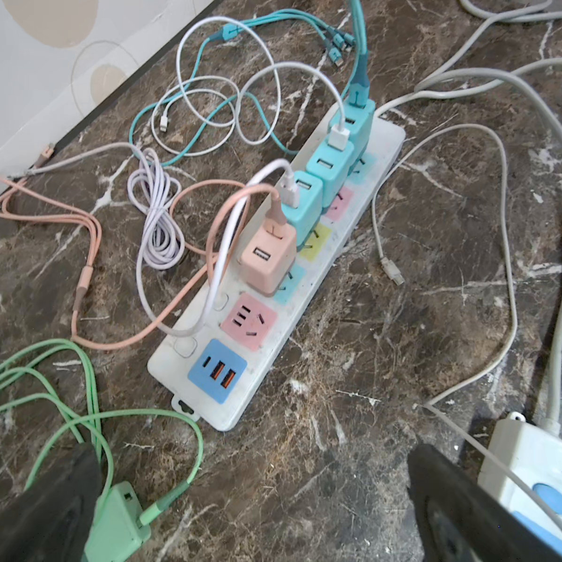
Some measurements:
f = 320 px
To slide the long white strip at [243, 389] away from the green charger at [116, 526], which way should I push it, right or left, from the camera's view? Answer: Right
From the camera's view, the space between the long white strip at [243, 389] and the green charger at [116, 526] lies on which side of the green charger at [116, 526], right or left? Answer: Right
If pixels are streamed from the bottom row upward, does the green charger at [116, 526] arrive after the long white strip at [243, 389]? Answer: No
Suppose the gripper picks items starting from the bottom of the frame and working up. Which of the free pink socket at [248, 322] or the green charger at [116, 526] does it pick second? Answer: The free pink socket
